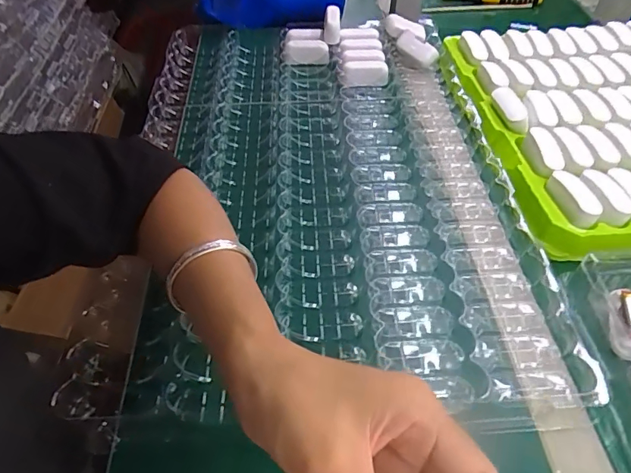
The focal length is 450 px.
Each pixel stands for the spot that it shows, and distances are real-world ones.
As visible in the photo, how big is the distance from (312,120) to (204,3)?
295 millimetres

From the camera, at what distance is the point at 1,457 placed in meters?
0.291

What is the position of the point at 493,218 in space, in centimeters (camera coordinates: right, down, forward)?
(17.6, -1.8, 44.9)

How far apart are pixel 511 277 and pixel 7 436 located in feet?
1.313

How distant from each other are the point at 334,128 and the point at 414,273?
0.228 m

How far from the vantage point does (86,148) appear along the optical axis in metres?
0.319

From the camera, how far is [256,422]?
0.206 m

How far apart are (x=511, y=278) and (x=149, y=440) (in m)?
0.320

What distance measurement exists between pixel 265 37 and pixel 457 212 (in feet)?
1.358

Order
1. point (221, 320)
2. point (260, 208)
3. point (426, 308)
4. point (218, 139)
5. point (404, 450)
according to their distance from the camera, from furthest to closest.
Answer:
point (218, 139), point (260, 208), point (426, 308), point (221, 320), point (404, 450)

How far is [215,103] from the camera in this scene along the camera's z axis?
562mm

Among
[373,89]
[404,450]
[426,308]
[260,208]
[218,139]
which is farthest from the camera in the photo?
[373,89]

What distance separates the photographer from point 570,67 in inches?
23.17

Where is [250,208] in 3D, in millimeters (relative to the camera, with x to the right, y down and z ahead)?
(-67, -29, 468)

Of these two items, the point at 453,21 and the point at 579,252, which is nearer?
the point at 579,252

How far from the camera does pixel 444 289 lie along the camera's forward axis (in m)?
0.398

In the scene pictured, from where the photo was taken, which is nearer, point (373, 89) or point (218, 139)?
point (218, 139)

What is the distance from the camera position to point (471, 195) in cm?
47.3

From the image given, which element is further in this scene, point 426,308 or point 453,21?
point 453,21

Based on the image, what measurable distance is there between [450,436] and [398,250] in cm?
24.8

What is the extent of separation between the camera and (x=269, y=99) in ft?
1.966

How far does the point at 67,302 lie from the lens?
33.6 cm

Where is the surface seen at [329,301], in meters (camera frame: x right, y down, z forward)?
(0.012, 0.056, 0.394)
